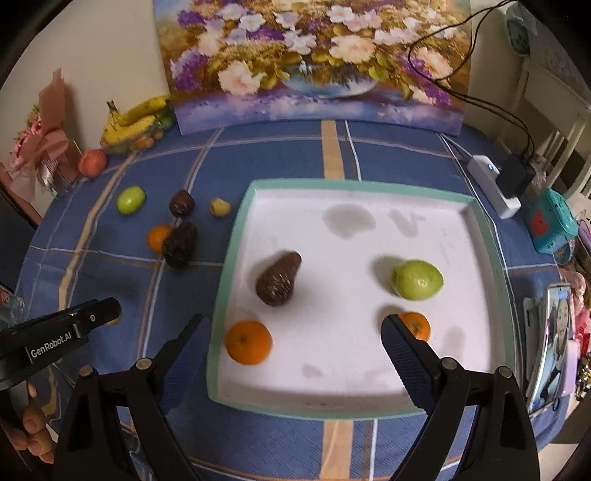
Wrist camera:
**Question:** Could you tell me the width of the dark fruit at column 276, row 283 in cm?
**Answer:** The width across the dark fruit at column 276, row 283 works out to 2.9 centimetres.

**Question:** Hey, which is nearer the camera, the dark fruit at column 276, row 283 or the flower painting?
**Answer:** Of the dark fruit at column 276, row 283 and the flower painting, the one in front from the camera's view is the dark fruit.

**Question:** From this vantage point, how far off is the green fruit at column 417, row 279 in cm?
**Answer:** The depth of the green fruit at column 417, row 279 is 17.4 centimetres.

